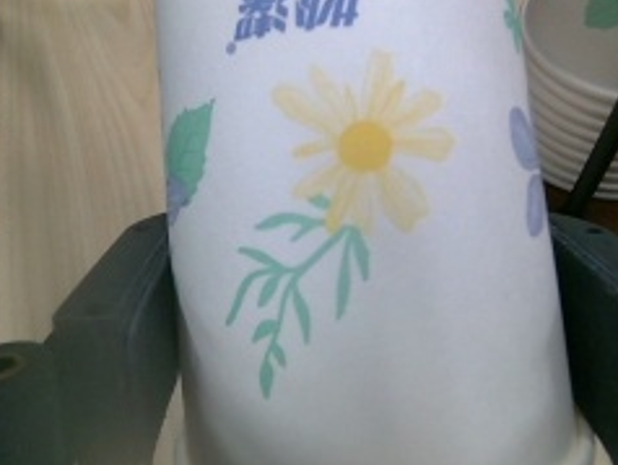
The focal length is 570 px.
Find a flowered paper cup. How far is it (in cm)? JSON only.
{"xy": [377, 393], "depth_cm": 5.5}
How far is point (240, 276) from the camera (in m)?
0.059
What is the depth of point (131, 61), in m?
0.281
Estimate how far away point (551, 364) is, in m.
0.063
